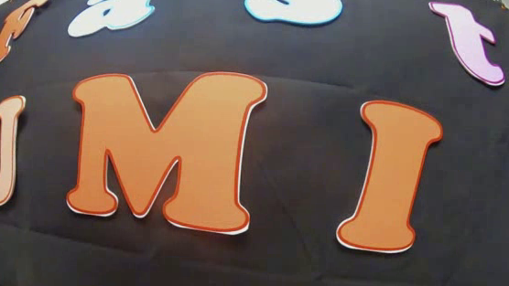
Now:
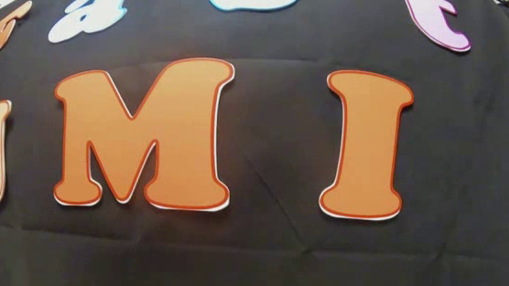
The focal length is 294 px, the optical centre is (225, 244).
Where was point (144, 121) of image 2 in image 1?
[167, 135]
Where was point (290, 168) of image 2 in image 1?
[312, 197]
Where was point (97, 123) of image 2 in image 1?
[117, 132]
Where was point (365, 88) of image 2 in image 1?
[396, 120]
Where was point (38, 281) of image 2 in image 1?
[45, 283]
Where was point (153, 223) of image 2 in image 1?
[168, 239]
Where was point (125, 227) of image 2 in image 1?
[139, 240]
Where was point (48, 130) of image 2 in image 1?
[63, 132]
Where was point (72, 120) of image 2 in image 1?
[91, 125]
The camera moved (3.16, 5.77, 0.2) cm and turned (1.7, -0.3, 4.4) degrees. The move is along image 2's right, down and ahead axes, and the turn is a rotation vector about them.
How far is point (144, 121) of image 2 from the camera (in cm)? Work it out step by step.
Same point in image 1: (167, 135)
Lens distortion: too large to triangulate
Depth by eye ≈ 44.7 cm
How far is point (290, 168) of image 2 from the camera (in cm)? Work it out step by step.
Same point in image 1: (312, 197)
Lens distortion: too large to triangulate
Depth by eye ≈ 46.3 cm
